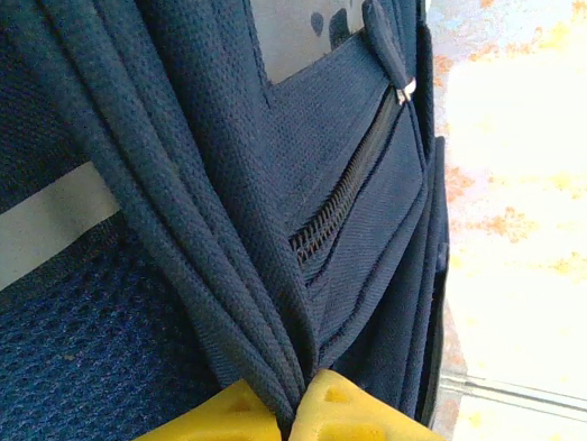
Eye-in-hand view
[request] The spot at x=566, y=126 vs the spot at x=269, y=337: how much deeper into the scene is the first?
a) 0.605 meters b) 0.328 meters c) 0.178 meters
[reply] b)
[request] What is the depth separation between the spot at x=6, y=259 and the spot at x=550, y=260, the farther of the two?
a) 0.455 meters b) 0.100 meters c) 0.213 meters
[reply] a)
[request] Please report the distance between the lens and the spot at x=574, y=90.
a) 0.378 meters b) 0.255 meters
[reply] a)
[request] Distance of the spot at x=6, y=259 relative to the spot at x=574, y=90?
a) 0.906 meters b) 0.433 meters
[reply] b)
[request] How far off is the spot at x=198, y=19 from whoever took this picture?
a) 0.041 meters b) 0.184 meters c) 0.112 meters d) 0.068 meters
[reply] d)
